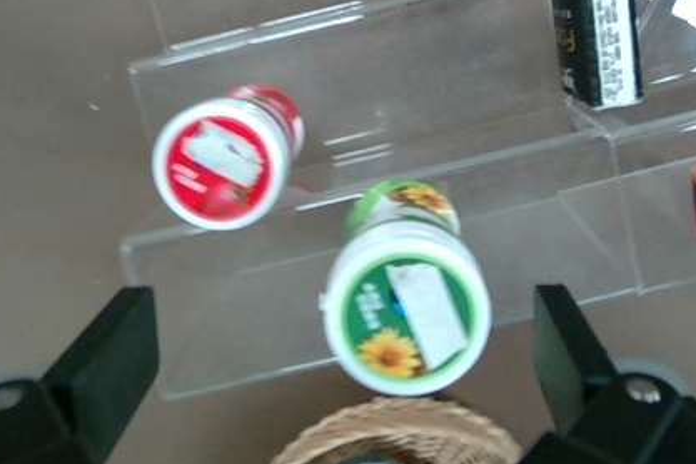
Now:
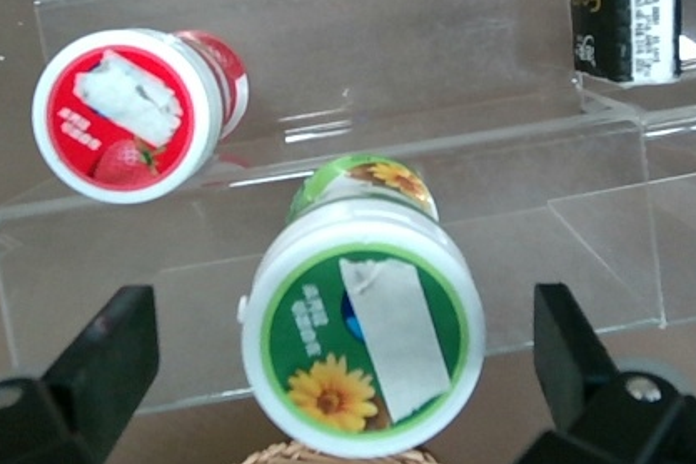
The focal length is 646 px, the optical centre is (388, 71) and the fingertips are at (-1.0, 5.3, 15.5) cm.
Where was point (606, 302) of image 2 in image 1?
[594, 279]
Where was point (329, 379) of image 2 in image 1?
[386, 344]
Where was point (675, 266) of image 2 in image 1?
[648, 244]
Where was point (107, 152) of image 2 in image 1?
[212, 194]
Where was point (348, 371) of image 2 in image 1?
[398, 338]
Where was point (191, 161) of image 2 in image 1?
[272, 195]
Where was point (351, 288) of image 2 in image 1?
[395, 284]
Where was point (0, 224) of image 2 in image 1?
[134, 249]
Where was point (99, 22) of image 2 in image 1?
[182, 84]
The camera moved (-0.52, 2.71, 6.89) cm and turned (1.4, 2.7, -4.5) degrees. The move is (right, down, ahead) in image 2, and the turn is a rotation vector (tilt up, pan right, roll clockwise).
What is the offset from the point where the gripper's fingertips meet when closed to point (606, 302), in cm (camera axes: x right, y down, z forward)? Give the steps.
Same point in image 1: (594, 279)
Lens distortion: small
Without the rotation = (594, 279) rotated by (-1.4, -2.7, 4.5) degrees = (545, 308)
Parallax in x = 545 − 606 = -61 px
Pixels from centre = 545 − 388 = 157 px
Depth = (focal length × move right − pixels from centre × move ahead) ÷ parallax = (646 × (-0.52) − 157 × 6.89) ÷ (-61) = (-335.92 − 1081.73) ÷ (-61) = -1417.65 ÷ (-61) = 23.2 cm
Right of the camera = (x − centre x) × depth ÷ focal length = (606 − 388) × 23.2 ÷ 646 = 7.8 cm
Down from the camera = (y − centre y) × depth ÷ focal length = (302 − 71) × 23.2 ÷ 646 = 8.3 cm
Offset = (right, down, depth) − fingertips = (7.8, 8.3, 23.2) − (-1.0, 5.3, 15.5) = (8.8, 3.0, 7.7) cm
Would the fingertips close on that exact spot? no
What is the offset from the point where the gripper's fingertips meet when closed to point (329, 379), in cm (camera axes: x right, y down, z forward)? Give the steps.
Same point in image 1: (386, 344)
Lens distortion: small
Without the rotation = (386, 344) rotated by (-1.4, -2.7, 4.5) degrees = (333, 361)
Parallax in y = 361 − 379 = -18 px
Pixels from centre = 361 − 71 = 290 px
Depth = (focal length × move down − pixels from centre × move ahead) ÷ parallax = (646 × 2.71 − 290 × 6.89) ÷ (-18) = (1750.66 − 1998.1) ÷ (-18) = -247.44 ÷ (-18) = 13.7 cm
Right of the camera = (x − centre x) × depth ÷ focal length = (329 − 388) × 13.7 ÷ 646 = -1.3 cm
Down from the camera = (y − centre y) × depth ÷ focal length = (379 − 71) × 13.7 ÷ 646 = 6.5 cm
Offset = (right, down, depth) − fingertips = (-1.3, 6.5, 13.7) − (-1.0, 5.3, 15.5) = (-0.3, 1.2, -1.8) cm
Would the fingertips close on that exact spot? maybe
